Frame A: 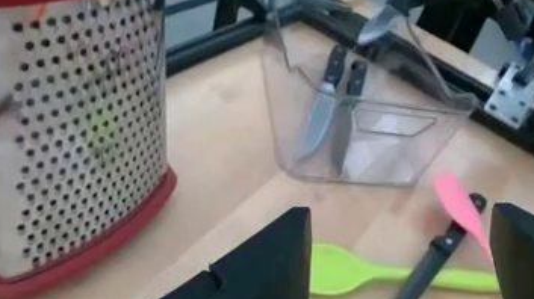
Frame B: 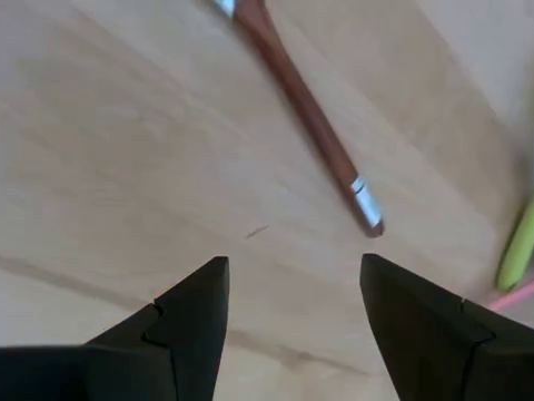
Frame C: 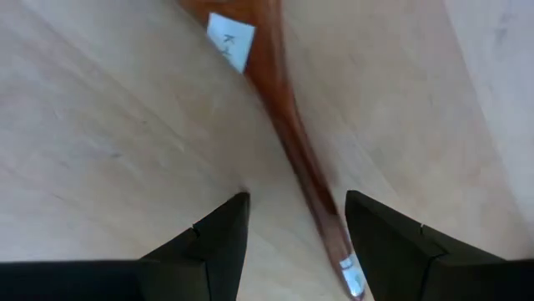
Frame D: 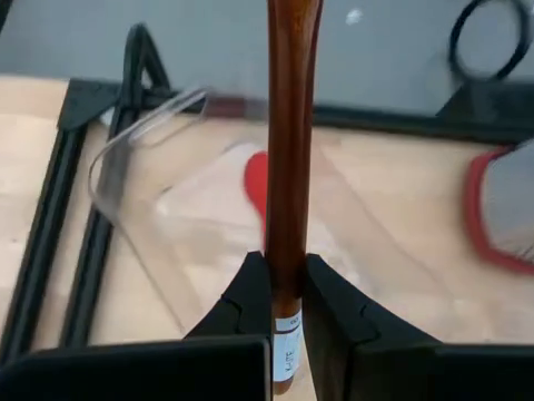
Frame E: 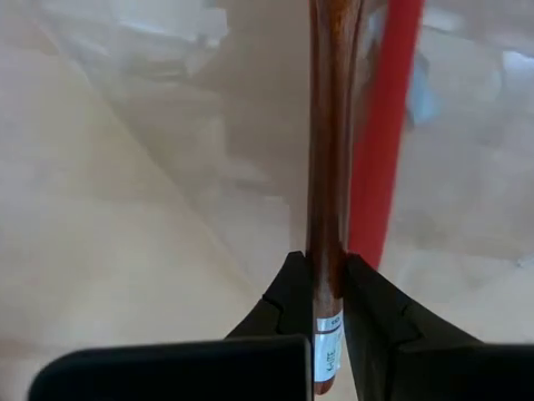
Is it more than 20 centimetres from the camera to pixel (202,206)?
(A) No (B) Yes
(A) No
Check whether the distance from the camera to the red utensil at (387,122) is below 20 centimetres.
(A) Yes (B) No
(A) Yes
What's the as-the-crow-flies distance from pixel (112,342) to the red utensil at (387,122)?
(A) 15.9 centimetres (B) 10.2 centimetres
(A) 15.9 centimetres
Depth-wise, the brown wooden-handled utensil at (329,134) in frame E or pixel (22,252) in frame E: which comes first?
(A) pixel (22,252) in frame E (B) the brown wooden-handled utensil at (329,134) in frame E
(B) the brown wooden-handled utensil at (329,134) in frame E
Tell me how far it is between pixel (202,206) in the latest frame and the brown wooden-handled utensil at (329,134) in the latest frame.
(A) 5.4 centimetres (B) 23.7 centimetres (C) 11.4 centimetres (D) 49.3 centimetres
(A) 5.4 centimetres
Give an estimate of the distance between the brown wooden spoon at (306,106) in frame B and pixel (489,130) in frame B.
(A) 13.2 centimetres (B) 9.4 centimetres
(A) 13.2 centimetres
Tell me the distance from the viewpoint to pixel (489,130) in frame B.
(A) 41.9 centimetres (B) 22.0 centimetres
(B) 22.0 centimetres
